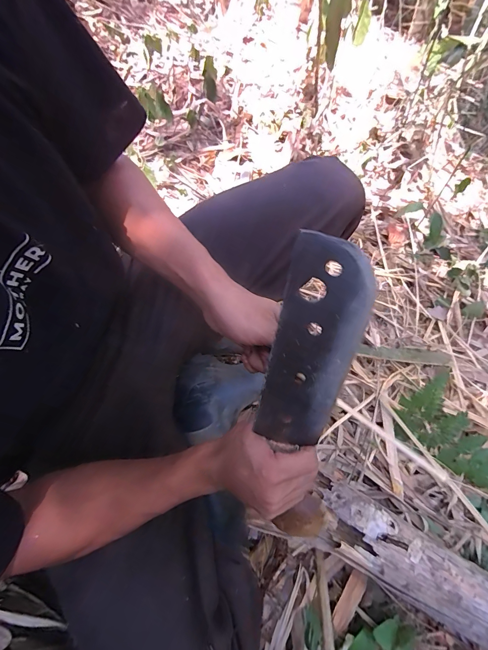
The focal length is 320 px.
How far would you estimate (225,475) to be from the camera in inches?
13.26

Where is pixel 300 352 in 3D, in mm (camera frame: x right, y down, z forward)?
(49, 24, 273)

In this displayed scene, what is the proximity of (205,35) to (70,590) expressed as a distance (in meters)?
1.693

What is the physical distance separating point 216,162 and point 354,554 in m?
1.077

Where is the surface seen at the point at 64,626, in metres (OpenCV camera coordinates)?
(-0.206, 0.346, 0.365)

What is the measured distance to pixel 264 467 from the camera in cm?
30.5

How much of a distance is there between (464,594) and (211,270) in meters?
0.604

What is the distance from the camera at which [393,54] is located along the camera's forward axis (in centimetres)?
154.3

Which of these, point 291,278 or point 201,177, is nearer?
point 291,278

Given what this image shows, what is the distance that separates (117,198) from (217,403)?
0.358 metres

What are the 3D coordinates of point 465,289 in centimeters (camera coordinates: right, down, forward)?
(59.9, -9.5, 85.7)

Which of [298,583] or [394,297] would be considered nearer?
[298,583]

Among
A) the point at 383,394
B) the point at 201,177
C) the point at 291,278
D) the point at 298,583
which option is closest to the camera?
the point at 291,278

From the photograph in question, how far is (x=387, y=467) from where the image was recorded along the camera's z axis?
0.649 metres

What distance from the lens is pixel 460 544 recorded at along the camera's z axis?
57.2 cm

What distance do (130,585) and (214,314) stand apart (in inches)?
12.78

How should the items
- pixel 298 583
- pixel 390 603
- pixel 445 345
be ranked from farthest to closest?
1. pixel 445 345
2. pixel 390 603
3. pixel 298 583

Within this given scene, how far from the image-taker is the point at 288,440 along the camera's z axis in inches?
13.17

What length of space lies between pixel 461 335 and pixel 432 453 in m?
0.365

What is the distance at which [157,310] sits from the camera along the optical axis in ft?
1.492

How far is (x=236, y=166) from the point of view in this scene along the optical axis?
3.419ft

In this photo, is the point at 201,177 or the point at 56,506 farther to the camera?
the point at 201,177

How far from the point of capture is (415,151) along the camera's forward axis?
1.066 m
